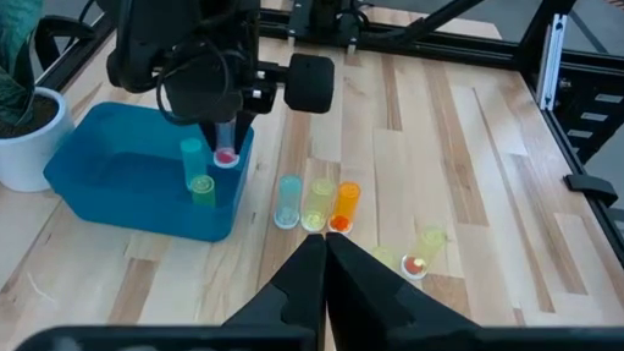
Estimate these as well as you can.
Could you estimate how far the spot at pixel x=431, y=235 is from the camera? 433 mm
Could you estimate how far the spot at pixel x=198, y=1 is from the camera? 216 mm
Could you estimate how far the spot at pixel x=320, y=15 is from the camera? 682 mm
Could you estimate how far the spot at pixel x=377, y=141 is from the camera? 548 mm
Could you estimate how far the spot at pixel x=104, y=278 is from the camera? 360 mm
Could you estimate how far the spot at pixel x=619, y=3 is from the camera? 3392 mm
